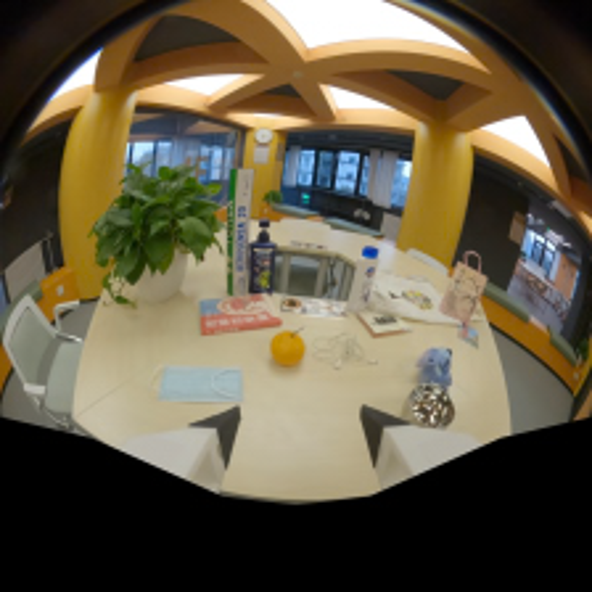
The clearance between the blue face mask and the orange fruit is 7 cm.
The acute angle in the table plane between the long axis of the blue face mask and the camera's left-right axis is 13 deg.
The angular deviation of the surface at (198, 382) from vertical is 90 deg.
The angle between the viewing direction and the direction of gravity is 61 deg.
